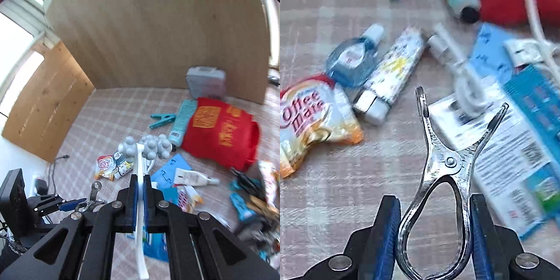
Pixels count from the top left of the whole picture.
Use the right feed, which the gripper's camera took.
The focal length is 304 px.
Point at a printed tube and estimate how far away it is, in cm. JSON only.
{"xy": [392, 74], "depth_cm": 19.4}
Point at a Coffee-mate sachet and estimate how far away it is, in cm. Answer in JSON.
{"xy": [306, 121], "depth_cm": 16.7}
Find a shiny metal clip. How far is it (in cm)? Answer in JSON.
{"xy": [442, 173], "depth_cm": 15.0}
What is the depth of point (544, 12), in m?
0.246
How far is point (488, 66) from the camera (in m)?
0.224
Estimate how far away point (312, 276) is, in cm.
7.0
